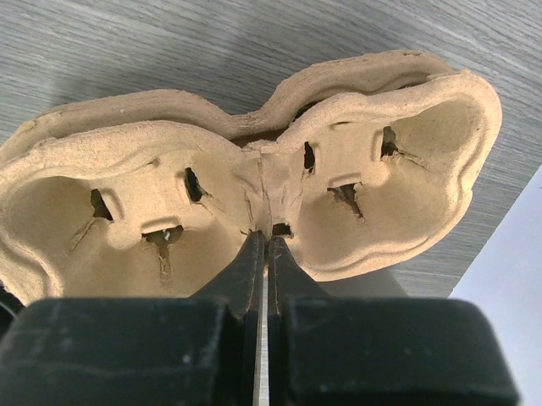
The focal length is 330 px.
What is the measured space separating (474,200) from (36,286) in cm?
30.1

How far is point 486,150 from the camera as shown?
0.14 meters

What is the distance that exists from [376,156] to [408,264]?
0.479 feet

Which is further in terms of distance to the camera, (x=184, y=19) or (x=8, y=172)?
(x=184, y=19)

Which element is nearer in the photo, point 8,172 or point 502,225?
point 8,172

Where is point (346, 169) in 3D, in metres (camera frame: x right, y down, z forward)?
(0.042, -0.019, 0.188)

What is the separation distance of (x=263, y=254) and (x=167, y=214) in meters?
0.08

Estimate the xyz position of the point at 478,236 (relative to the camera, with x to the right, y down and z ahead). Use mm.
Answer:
(186, 31, 298)

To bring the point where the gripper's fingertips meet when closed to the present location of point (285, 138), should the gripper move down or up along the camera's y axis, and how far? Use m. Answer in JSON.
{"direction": "up", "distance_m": 0.042}

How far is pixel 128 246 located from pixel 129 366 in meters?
0.16

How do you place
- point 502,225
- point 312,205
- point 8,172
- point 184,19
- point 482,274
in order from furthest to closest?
point 482,274 > point 502,225 > point 312,205 > point 184,19 > point 8,172

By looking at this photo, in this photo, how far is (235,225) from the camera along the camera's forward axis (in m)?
0.16

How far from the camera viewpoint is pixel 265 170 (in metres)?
0.13

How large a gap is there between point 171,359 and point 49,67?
0.18 m

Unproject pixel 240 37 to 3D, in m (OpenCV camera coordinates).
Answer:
(-0.017, -0.086, 0.172)

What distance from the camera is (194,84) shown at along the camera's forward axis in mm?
177

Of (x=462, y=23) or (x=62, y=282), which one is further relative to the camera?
(x=462, y=23)

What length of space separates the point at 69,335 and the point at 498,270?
39.2 centimetres

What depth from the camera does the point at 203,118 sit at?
0.13 metres

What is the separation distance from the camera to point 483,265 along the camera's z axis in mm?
322

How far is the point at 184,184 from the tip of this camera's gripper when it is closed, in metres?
0.05

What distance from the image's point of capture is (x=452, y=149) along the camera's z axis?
153 mm

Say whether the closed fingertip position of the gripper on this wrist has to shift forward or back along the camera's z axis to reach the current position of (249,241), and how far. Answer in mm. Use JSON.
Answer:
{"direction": "back", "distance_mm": 19}

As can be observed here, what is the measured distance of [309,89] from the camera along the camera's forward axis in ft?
0.46

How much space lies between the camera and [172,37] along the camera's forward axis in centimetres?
16.4

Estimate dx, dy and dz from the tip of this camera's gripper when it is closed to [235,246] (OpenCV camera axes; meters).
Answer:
(-0.016, 0.005, 0.021)

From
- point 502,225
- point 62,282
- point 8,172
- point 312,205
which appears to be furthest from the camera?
point 502,225
